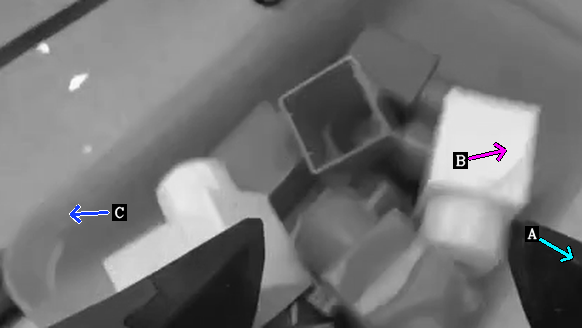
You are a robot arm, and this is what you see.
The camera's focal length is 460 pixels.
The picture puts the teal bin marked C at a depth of 6.5 in.
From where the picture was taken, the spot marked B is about 5.5 in away.
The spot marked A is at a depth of 3.1 in.
